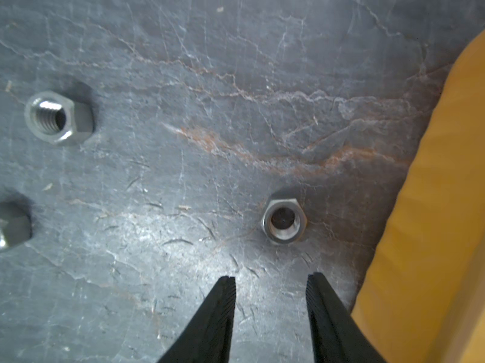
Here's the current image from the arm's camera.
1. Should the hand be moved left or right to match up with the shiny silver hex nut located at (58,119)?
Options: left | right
left
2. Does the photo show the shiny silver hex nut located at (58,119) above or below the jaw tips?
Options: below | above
above
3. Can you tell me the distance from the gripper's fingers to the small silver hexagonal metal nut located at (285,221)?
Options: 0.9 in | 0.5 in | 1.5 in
1.5 in
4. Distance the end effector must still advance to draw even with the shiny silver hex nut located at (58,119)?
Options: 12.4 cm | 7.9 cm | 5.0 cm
5.0 cm
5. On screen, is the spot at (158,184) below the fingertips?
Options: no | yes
no
